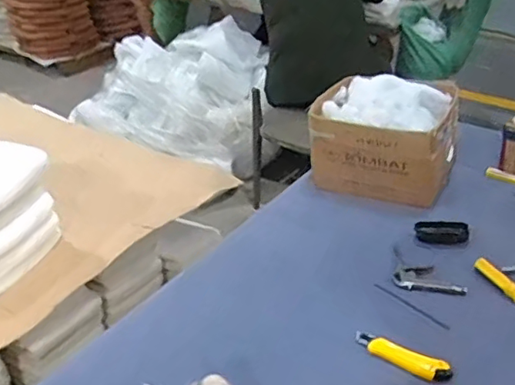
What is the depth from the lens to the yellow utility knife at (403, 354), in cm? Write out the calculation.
Edge pixels: (355, 339), (452, 376)
Actual span across the view ~ 17.0 cm
Apparent span = sqrt((452 - 355)**2 + (376 - 339)**2) = 104 px
Focal length ~ 560 px
Depth = focal length * actual span / apparent span = 560 * 17.0 / 104 = 91.5 cm
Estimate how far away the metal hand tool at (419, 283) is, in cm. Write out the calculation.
Edge pixels: (392, 281), (467, 288)
Actual span across the view ~ 14.1 cm
Apparent span = sqrt((467 - 392)**2 + (288 - 281)**2) = 75 px
Depth = focal length * actual span / apparent span = 560 * 14.1 / 75 = 105.3 cm
